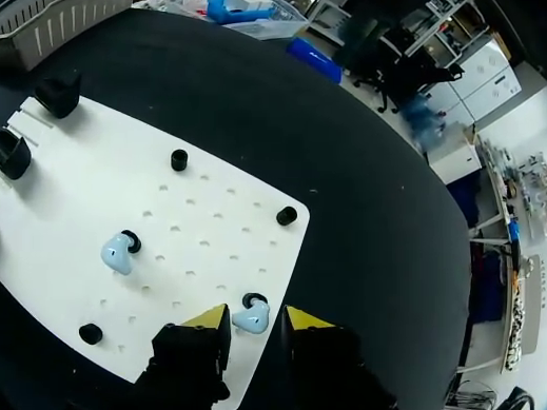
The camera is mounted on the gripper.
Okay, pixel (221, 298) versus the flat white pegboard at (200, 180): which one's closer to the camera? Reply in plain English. Looking at pixel (221, 298) and the flat white pegboard at (200, 180), what sits nearer the lens is pixel (221, 298).
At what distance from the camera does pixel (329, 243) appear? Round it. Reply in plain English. In camera coordinates, pixel (329, 243) has a depth of 7 inches.
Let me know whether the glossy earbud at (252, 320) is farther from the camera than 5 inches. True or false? False
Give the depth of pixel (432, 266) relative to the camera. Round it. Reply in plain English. Pixel (432, 266) sits 9 inches from the camera.
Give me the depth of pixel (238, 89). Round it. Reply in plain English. The estimated depth of pixel (238, 89) from the camera is 8 inches.
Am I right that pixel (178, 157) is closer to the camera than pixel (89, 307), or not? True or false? False
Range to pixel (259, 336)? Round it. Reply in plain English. The depth at pixel (259, 336) is 5 inches.
